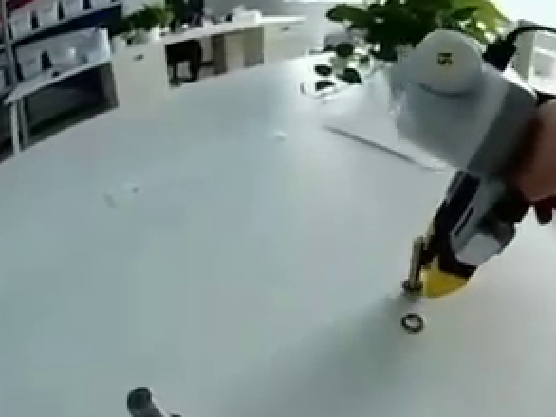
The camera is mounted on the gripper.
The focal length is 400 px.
**Question:** Which is at less depth: the surface at (190, 139) or the surface at (128, 19)?
**Answer:** surface at (190, 139)

**Question:** Say which is nearer to the lens: the surface at (331, 357) or the surface at (296, 90).
**Answer:** surface at (331, 357)

**Question:** how far between the surface at (181, 101) and the surface at (190, 139)
Measure in millimeters.
**Answer:** 310

**Question:** The surface at (357, 35) vs the surface at (524, 342): is the first one farther from the camera? Reply YES or NO.
**Answer:** YES

**Question:** Report the point-to-point distance between the surface at (331, 357) and the surface at (128, 19). Measure in millimeters.
**Answer:** 3690

**Question:** depth from camera for the surface at (181, 101)
Measure in millimeters.
**Answer:** 979

